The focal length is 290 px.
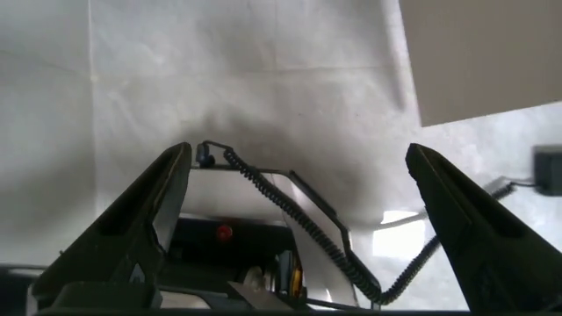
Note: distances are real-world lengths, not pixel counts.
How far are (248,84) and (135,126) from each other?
0.37 meters

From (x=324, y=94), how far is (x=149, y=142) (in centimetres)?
53.6

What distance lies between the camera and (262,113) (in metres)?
0.81

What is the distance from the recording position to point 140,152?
87.8cm

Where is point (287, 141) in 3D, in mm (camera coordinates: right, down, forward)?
(24, -45, 801)

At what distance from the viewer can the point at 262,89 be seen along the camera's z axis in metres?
0.80

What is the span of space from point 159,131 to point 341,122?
1.746 feet

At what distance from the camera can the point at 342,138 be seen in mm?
779

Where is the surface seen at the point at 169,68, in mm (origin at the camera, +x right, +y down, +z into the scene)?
(-322, -262, 841)

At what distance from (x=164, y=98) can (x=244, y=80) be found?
248 mm

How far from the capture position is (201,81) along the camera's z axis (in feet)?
2.71

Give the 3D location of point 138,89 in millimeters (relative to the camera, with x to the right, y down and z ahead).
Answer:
(-422, -208, 860)

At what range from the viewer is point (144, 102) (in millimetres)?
860

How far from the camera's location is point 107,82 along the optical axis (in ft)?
2.85

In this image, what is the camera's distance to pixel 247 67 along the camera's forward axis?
80.5 cm

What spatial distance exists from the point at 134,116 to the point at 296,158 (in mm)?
507

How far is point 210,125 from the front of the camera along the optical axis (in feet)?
2.73

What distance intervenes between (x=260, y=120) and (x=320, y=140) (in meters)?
0.18
